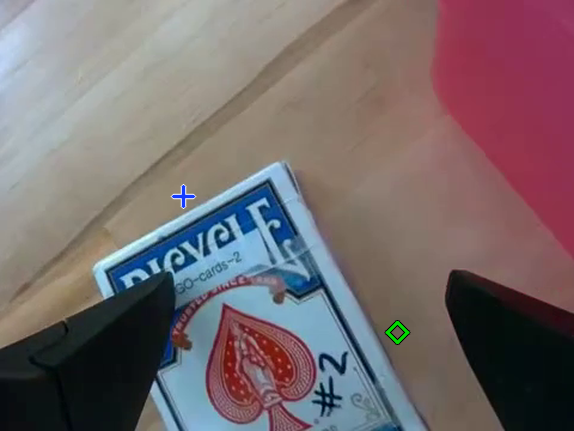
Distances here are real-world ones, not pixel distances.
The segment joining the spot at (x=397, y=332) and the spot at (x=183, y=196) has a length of 8.1 cm.
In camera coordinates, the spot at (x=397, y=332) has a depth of 11.7 cm.
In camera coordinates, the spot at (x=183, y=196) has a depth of 13.1 cm.
